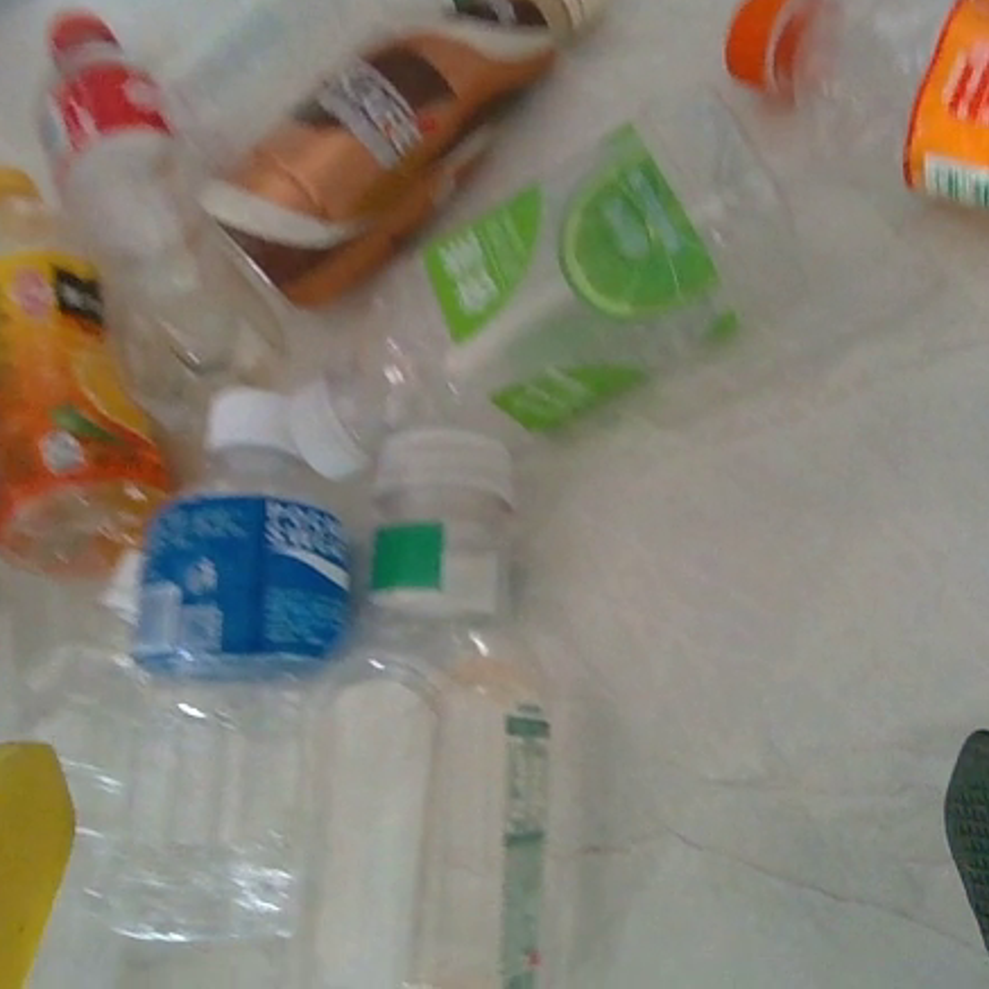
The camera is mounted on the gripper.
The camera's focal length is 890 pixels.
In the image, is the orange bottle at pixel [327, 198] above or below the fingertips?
above
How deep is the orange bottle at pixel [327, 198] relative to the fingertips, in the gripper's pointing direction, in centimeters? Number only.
23.5
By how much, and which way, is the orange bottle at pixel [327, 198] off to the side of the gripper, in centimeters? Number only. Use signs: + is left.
5.8
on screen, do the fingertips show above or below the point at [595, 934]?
above
